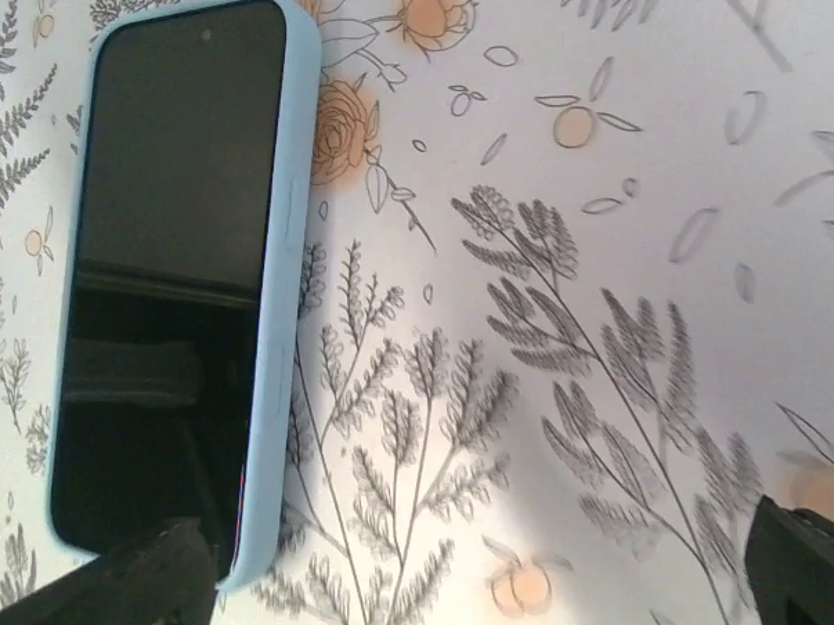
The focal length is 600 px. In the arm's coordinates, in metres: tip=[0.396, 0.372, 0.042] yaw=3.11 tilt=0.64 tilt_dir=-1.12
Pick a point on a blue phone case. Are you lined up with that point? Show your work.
Blue phone case: pixel (259, 524)
Where the gripper would land if lowered vertically: (545, 514)
Offset right in the picture ≈ -0.068 m
Offset up in the picture ≈ -0.005 m
Picture right, in the arm's axes = (cos(yaw), sin(yaw)) = (cos(3.11), sin(3.11)) = (-1.000, 0.032)
Picture up, in the arm's axes = (-sin(yaw), cos(yaw)) = (-0.032, -1.000)
Move = offset right * picture right + offset up * picture up = -0.068 * (-1.000, 0.032) + (-0.005) * (-0.032, -1.000) = (0.068, 0.003) m
New position = tip + move = (0.396, 0.372) + (0.068, 0.003) = (0.464, 0.375) m
Length of the move = sqrt(0.068^2 + 0.003^2) = 0.068 m
Lined up (within 0.02 m)? 0.068 >= 0.02, so no
